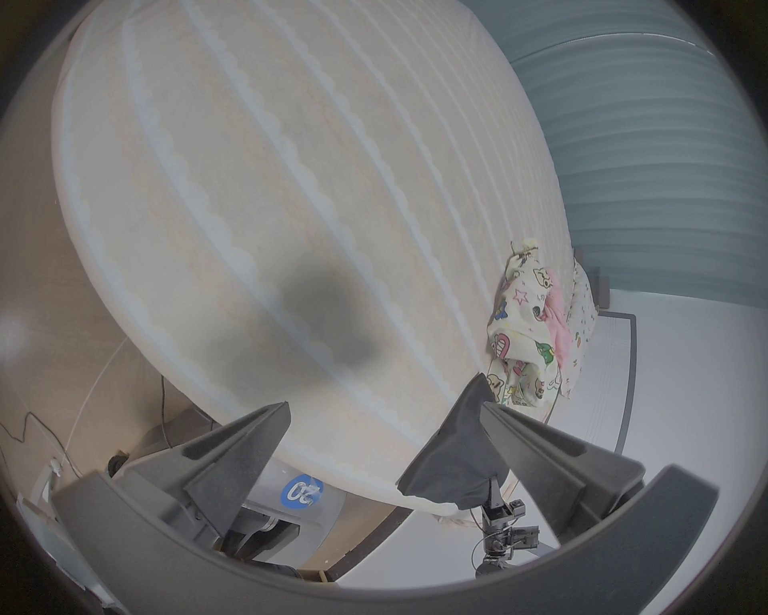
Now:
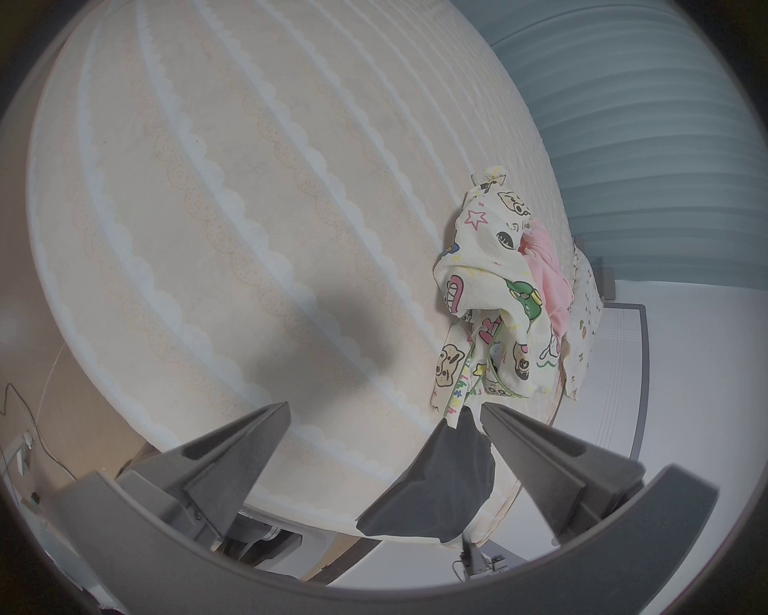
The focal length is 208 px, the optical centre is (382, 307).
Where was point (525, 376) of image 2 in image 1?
[540, 396]
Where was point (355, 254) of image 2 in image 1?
[453, 330]
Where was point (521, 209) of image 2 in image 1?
[547, 283]
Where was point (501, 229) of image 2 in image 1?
[535, 303]
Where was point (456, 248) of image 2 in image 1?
[505, 315]
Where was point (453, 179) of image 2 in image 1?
[501, 252]
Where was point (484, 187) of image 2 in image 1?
[521, 257]
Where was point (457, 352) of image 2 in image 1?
[499, 380]
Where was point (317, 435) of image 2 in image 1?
[425, 441]
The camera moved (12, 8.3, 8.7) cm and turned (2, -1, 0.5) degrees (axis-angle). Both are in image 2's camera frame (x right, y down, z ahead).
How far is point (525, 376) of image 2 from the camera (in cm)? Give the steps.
In image 1: (540, 396)
Lens distortion: too large to triangulate
Estimated depth ≈ 16.0 cm
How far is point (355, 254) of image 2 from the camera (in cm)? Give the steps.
In image 1: (453, 330)
Lens distortion: small
Corrected for the turn = (453, 330) rotated by (-2, 1, -0.5) degrees = (458, 337)
Disparity in x = 458 − 355 = 103 px
Pixels from centre = 458 − 382 = 76 px
Depth = (focal length × move right − pixels from centre × move ahead) ÷ disparity = (208 × 12 − 76 × 8.7) ÷ 103 = (2496 − 661.2) ÷ 103 = 1834.8 ÷ 103 = 17.8 cm
